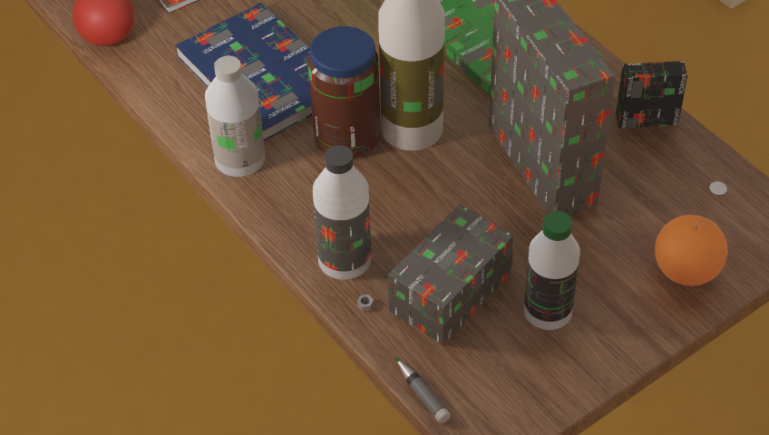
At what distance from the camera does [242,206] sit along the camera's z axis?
1.778m

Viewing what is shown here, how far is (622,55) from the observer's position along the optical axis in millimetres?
3271

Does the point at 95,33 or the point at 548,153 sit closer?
the point at 548,153

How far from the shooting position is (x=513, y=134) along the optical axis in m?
1.781

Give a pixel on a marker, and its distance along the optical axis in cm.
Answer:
[424,393], 158.5 cm

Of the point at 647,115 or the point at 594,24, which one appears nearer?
the point at 647,115

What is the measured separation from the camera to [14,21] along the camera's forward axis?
3.378 meters

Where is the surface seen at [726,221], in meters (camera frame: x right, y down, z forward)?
(0.398, 0.005, 1.750)

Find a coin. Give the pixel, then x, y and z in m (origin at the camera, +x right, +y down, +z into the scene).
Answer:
(717, 188), at (0.394, -0.034, 1.780)

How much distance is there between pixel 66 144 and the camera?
3.128 m

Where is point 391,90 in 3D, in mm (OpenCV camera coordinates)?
(8, -149, 1765)

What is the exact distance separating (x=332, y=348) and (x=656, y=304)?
1186mm

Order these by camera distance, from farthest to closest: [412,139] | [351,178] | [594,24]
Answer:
[594,24] → [412,139] → [351,178]

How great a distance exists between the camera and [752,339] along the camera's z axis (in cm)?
277.8

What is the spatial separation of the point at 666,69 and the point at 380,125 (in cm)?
35.4

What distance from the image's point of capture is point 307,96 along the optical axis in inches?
73.54

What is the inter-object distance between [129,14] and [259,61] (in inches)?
7.11

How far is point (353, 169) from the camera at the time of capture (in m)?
1.607

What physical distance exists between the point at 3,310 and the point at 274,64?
3.843 feet
